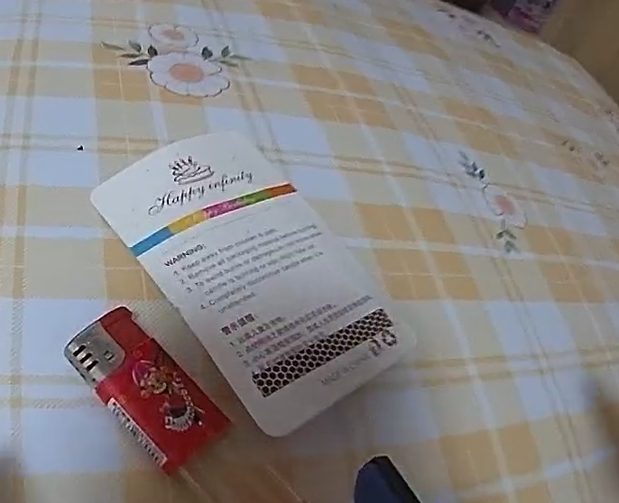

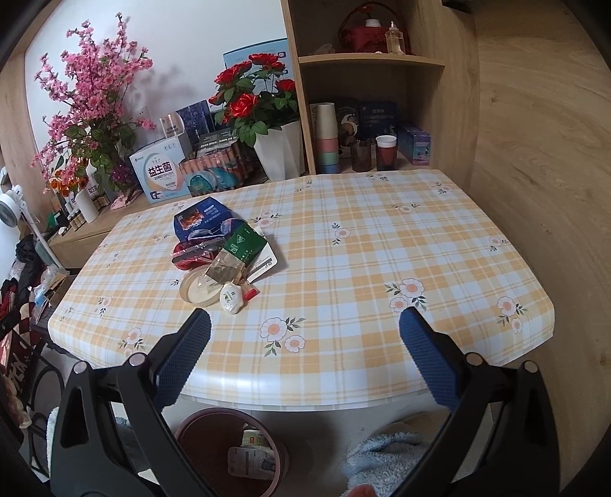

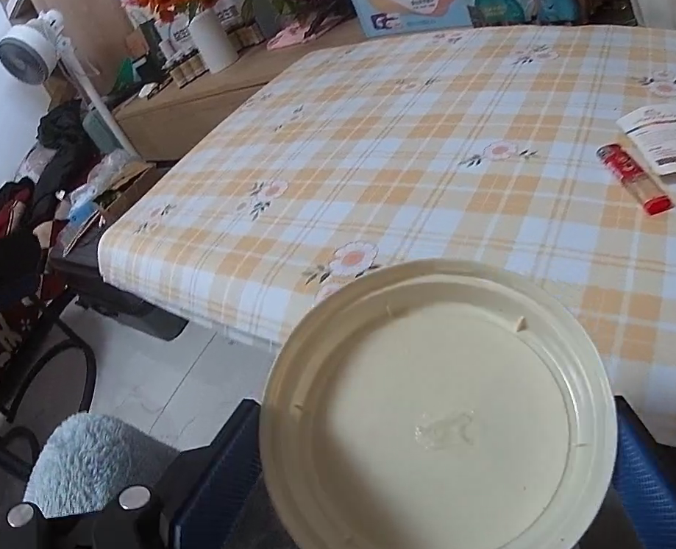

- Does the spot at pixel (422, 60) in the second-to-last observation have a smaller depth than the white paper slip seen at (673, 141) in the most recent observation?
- no
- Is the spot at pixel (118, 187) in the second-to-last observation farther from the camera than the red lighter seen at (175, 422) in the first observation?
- yes
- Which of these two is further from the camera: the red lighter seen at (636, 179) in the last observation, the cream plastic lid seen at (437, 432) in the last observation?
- the red lighter
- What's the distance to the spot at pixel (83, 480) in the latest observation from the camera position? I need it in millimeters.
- 306 mm
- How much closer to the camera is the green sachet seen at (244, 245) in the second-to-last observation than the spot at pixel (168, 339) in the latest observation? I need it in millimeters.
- 845 mm
